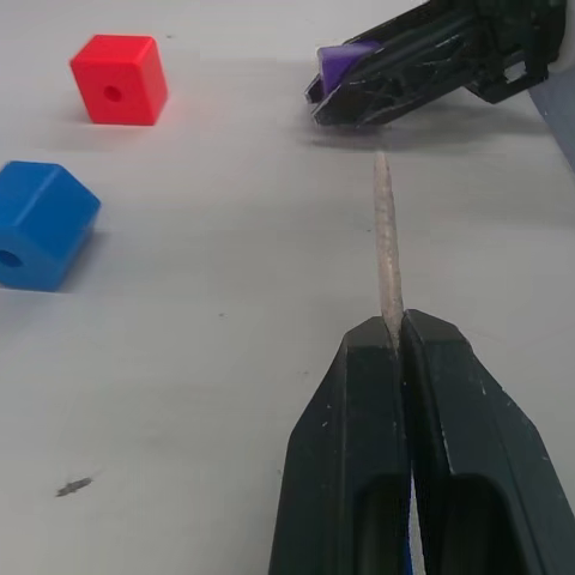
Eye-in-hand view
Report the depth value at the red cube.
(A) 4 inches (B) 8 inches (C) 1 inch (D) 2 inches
B
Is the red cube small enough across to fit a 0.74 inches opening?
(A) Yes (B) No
B
